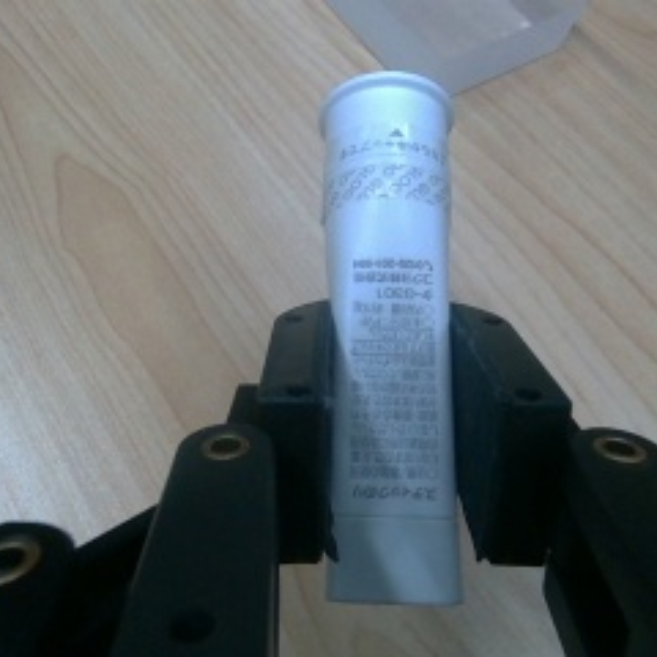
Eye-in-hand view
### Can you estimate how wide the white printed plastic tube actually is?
1.8 cm

